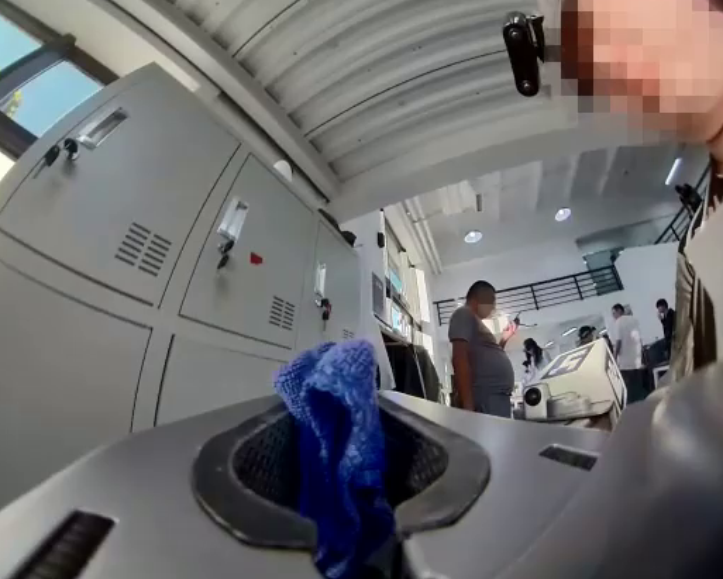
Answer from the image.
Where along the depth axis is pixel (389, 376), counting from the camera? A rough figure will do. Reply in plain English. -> Its depth is about 4 ft.
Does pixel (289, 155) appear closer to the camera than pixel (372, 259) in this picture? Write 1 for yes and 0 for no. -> 1
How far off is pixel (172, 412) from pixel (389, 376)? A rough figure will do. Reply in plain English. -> They're about 4 ft apart.
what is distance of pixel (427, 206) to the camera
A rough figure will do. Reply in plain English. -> About 16 ft from the camera.
